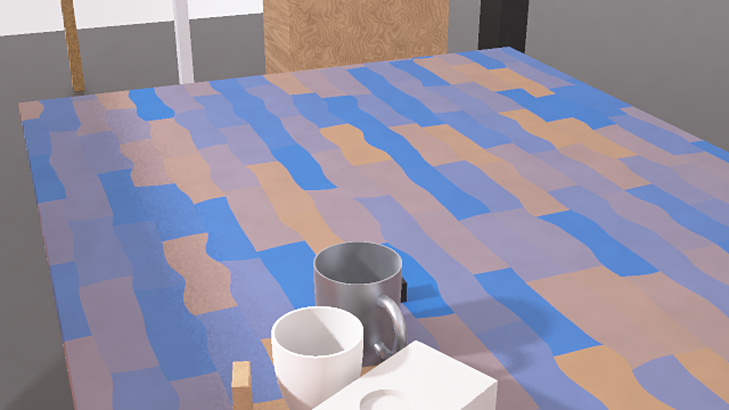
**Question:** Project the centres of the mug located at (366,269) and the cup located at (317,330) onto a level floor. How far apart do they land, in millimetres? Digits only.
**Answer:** 97

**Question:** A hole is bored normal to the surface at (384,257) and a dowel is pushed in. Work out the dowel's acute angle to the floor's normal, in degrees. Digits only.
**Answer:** 90

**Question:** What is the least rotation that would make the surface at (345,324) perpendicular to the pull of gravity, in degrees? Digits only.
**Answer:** 89

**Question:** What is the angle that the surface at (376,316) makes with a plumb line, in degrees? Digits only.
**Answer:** 3

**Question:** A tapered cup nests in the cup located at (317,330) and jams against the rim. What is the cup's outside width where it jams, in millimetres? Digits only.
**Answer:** 69

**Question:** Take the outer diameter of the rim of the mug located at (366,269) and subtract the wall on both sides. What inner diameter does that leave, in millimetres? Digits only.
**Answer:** 76

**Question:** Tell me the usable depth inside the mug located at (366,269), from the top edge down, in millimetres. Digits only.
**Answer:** 84

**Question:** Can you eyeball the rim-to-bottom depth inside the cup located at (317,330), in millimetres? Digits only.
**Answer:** 75

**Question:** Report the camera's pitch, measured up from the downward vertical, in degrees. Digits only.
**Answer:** 64

